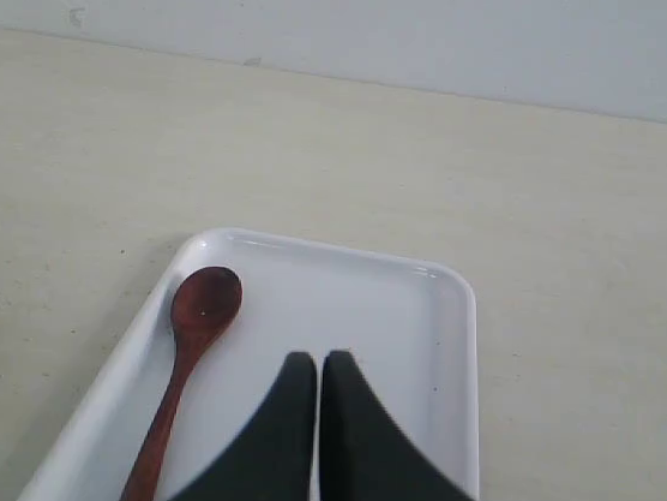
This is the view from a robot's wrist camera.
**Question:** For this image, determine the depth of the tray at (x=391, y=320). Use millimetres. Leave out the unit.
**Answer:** 379

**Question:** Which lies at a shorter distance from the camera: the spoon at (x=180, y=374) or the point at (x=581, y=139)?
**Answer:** spoon at (x=180, y=374)

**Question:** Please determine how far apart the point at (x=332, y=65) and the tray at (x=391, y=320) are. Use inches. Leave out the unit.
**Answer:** 15.1

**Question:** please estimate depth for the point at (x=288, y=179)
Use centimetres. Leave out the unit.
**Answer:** 50.1

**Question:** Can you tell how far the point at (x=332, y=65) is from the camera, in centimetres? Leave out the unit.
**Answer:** 66.6

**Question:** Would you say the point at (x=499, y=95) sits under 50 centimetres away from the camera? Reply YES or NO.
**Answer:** NO

